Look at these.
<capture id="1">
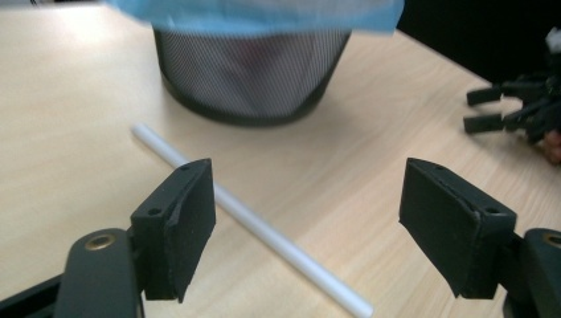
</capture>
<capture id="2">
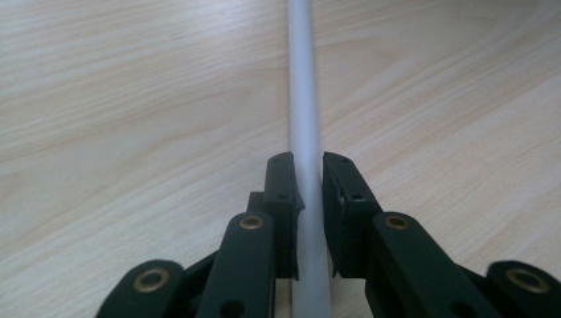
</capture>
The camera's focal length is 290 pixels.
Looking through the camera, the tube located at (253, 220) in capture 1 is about 212 millimetres away.
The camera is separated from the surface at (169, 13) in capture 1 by 177 millimetres.
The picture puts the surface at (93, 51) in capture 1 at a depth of 312 millimetres.
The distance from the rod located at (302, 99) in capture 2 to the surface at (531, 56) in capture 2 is 148 millimetres.
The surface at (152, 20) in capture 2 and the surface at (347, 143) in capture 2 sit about 120 millimetres from each other.
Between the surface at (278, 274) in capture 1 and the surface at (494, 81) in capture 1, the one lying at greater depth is the surface at (494, 81) in capture 1.
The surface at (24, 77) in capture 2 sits 127 millimetres from the camera.
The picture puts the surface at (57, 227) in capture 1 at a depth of 182 millimetres.
